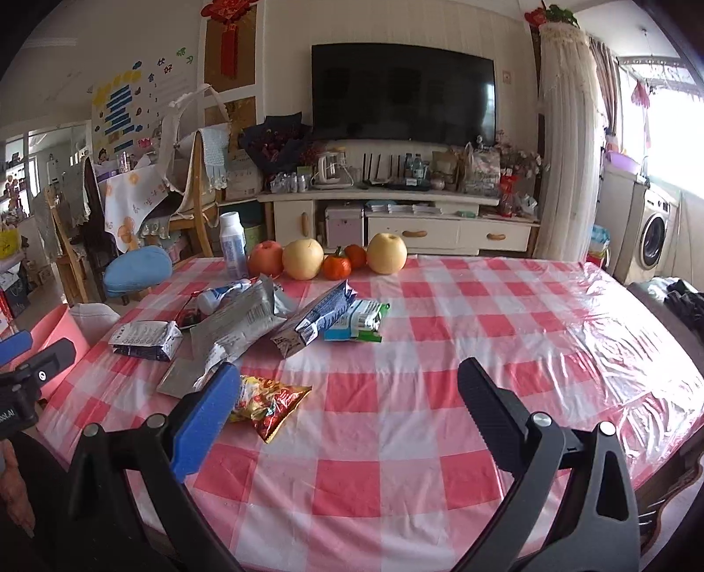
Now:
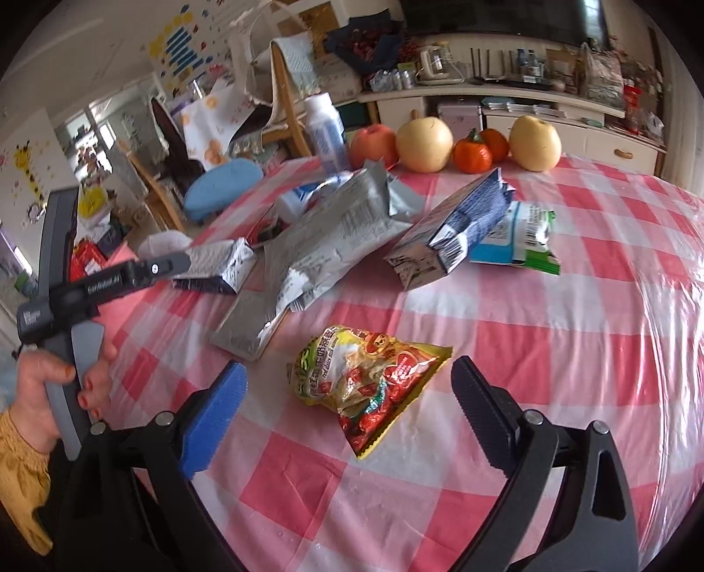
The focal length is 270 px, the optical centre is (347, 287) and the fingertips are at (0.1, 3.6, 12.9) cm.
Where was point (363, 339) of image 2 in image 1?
[261, 381]
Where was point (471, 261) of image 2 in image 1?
[325, 339]
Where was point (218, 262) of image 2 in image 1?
[156, 336]
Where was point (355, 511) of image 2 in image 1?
[270, 479]
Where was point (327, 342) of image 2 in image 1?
[241, 382]
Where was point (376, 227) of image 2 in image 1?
[266, 320]
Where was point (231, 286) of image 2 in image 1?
[167, 354]
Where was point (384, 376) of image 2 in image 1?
[274, 398]
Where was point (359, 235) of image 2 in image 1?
[256, 324]
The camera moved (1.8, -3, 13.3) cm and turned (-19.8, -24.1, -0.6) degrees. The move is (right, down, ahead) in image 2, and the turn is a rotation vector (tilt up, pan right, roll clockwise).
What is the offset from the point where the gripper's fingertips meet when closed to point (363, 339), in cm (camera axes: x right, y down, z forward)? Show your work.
Match in image 1: (261, 381)
Lens distortion: too large to triangulate
Depth: about 15.9 cm
Right of the camera = (x - centre x) * depth / focal length = (363 - 347) * 15.9 / 270 = 0.9 cm
Down from the camera = (y - centre y) * depth / focal length = (339 - 287) * 15.9 / 270 = 3.1 cm
Offset = (right, down, depth) - fingertips = (0.9, 3.1, 15.9) - (0.1, 3.6, 12.9) = (0.8, -0.5, 3.0) cm
Is that point where the fingertips would close? no
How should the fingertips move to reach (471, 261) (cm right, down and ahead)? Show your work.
Match in image 1: (325, 339)
Lens distortion: too large to triangulate
Depth: about 19.8 cm
Right of the camera: about 9.8 cm
Down from the camera: about -2.1 cm
Offset = (right, down, depth) - fingertips = (9.8, -2.1, 19.8) - (0.1, 3.6, 12.9) = (9.7, -5.7, 6.9) cm
Is that point where the fingertips would close? no
